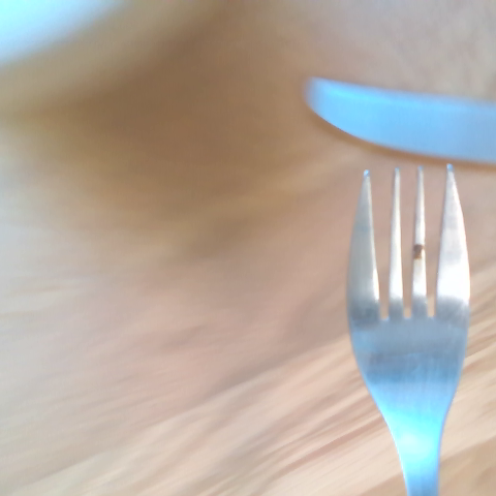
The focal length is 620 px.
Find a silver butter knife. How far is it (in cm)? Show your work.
Pixel: (465, 129)
Endpoints: (455, 160), (464, 99)
Span in pixels = sqrt((464 - 455)**2 + (160 - 99)**2) = 62 px
Actual span ~ 2.2 cm
Distance from the camera = focal length * actual span / span in pixels = 620 * 2.2 / 62 = 22.0 cm
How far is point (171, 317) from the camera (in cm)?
23.2
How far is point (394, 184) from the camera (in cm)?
22.7
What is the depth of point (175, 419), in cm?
23.2
